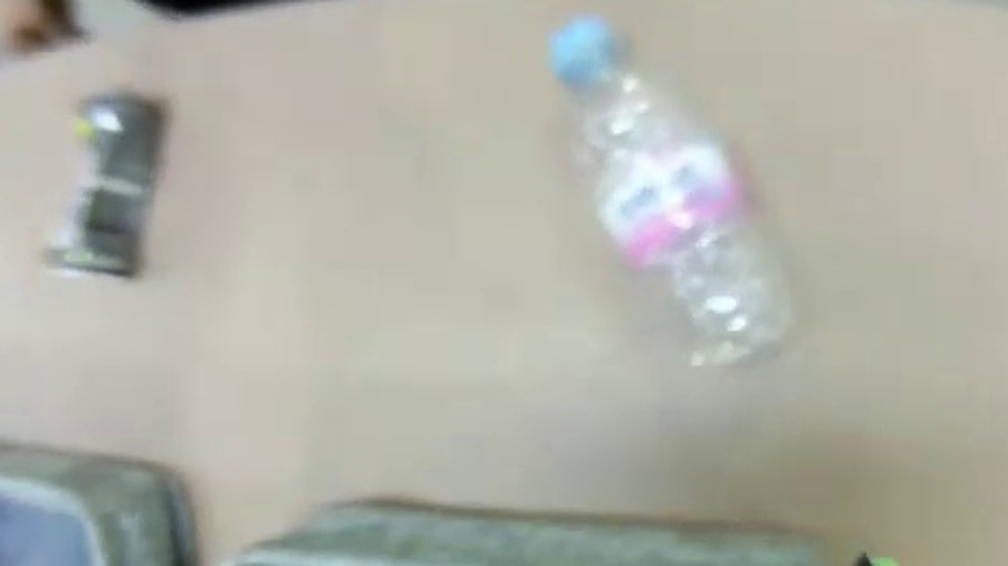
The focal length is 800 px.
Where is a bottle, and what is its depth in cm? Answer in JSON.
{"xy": [671, 214], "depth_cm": 32.9}
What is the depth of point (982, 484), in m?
0.347
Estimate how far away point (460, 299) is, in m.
0.392
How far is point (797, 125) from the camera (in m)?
0.358
